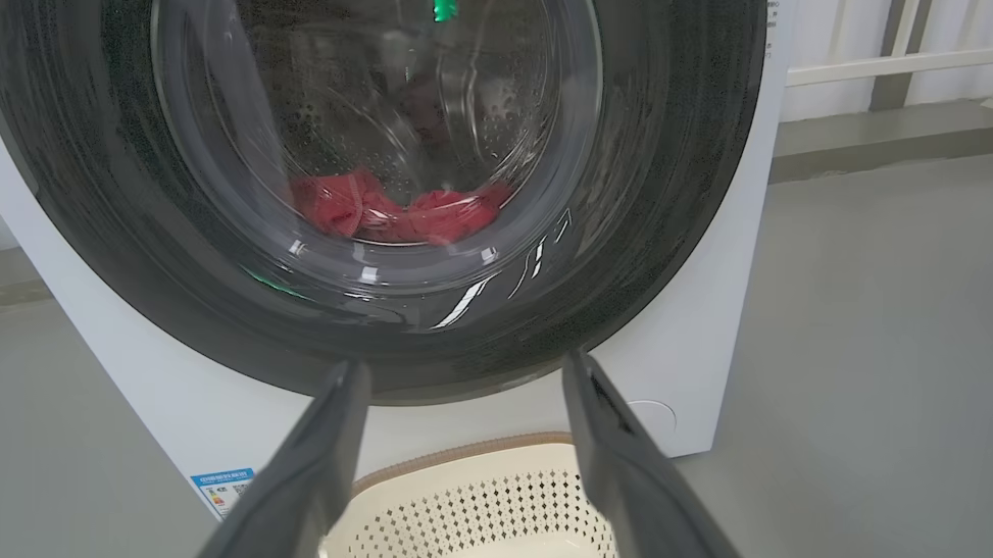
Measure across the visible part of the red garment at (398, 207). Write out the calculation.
Real size ≈ 18.0 cm
Edge pixels: (293, 194), (494, 219)
Size in pixels = sqrt((494 - 293)^2 + (219 - 194)^2) = 203 px
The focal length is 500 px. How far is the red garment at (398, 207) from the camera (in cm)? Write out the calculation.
Distance from the camera = focal length * real size / size in pixels = 500 * 18.0 / 203 = 44.3 cm
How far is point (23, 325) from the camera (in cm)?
99.2
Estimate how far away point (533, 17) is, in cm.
35.4
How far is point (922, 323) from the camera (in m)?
0.728
